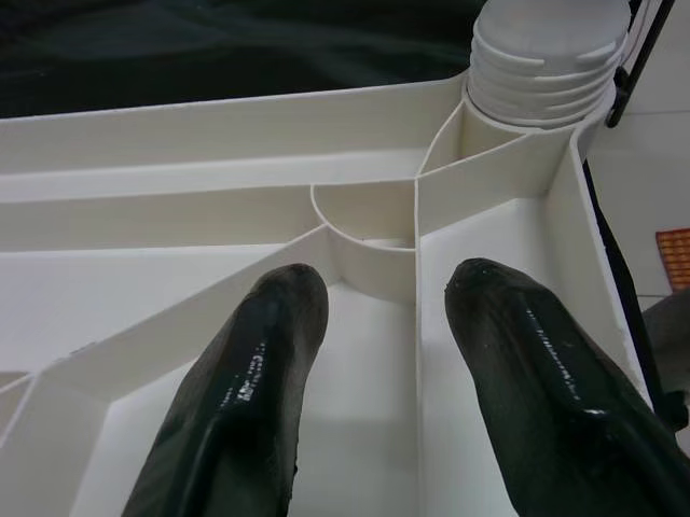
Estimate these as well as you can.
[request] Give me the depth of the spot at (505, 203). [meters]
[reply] 0.175 m
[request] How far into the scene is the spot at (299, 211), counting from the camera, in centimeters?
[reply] 17.0 cm
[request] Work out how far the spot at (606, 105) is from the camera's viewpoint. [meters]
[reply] 0.152 m
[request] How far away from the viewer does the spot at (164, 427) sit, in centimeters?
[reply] 6.1 cm
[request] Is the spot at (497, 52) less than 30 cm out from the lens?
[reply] yes
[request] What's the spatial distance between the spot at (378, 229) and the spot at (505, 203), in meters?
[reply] 0.052 m
